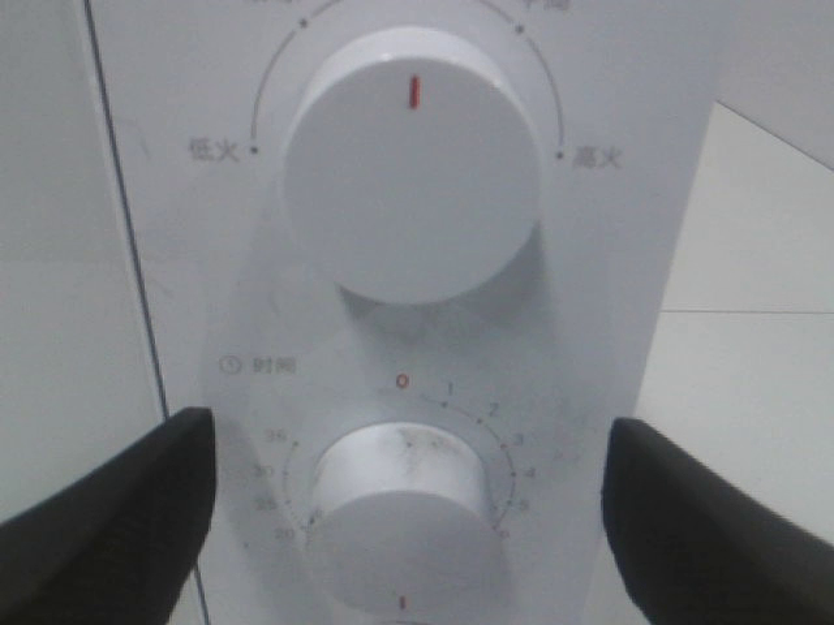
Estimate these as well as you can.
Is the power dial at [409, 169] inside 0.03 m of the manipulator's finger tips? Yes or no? No
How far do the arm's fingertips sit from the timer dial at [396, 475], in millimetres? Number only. 5
